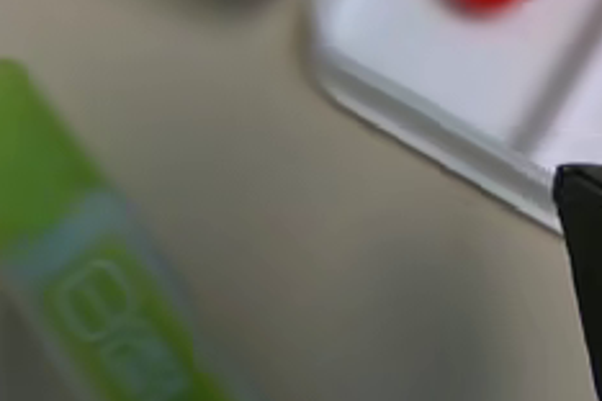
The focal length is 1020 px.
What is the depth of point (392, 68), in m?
0.18
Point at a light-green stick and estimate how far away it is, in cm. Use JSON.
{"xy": [135, 345], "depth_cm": 16.9}
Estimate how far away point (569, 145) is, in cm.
17.8
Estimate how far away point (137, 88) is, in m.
0.19
